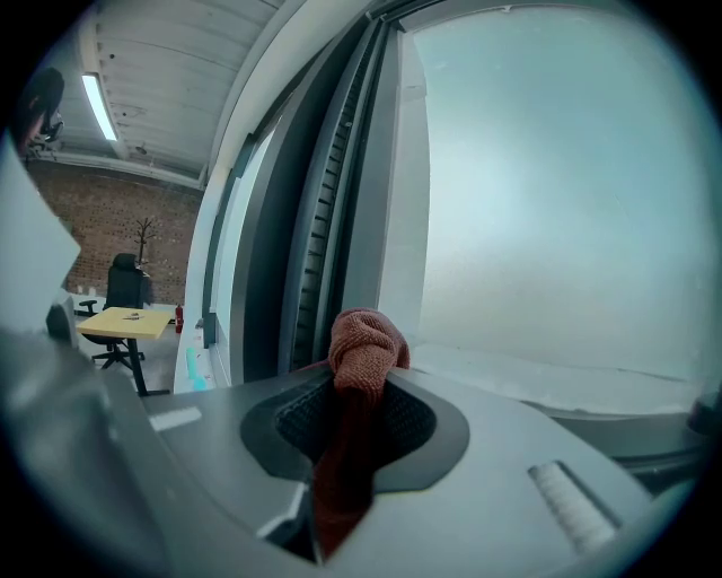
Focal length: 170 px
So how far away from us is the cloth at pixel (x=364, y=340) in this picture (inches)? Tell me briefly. The depth of the cloth at pixel (x=364, y=340) is 3.5 in.
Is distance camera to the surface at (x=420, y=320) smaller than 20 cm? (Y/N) Y
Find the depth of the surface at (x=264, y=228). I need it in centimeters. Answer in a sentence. In camera coordinates, the surface at (x=264, y=228) has a depth of 12.8 cm.
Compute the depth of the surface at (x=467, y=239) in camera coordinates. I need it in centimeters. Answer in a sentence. The estimated depth of the surface at (x=467, y=239) from the camera is 12.6 cm.
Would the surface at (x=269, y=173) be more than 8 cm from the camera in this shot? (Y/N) Y
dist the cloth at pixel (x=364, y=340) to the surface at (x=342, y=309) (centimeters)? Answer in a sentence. A string stretched from the cloth at pixel (x=364, y=340) to the surface at (x=342, y=309) would measure 5.6 cm.
